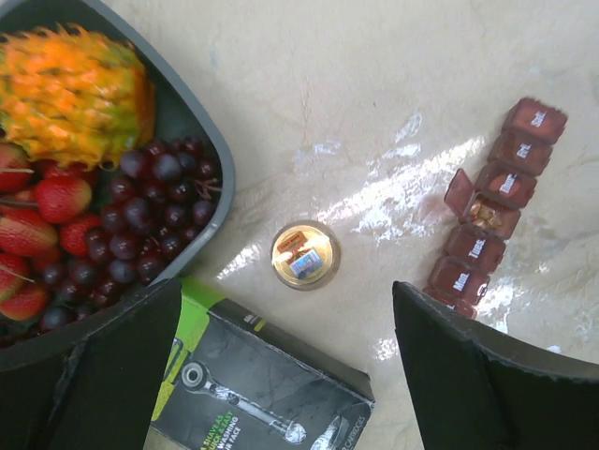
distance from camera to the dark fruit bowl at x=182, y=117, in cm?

32.1 centimeters.

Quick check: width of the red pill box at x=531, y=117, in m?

Probably around 0.027 meters.

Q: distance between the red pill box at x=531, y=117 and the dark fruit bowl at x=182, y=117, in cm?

About 29.0 centimeters, straight-line.

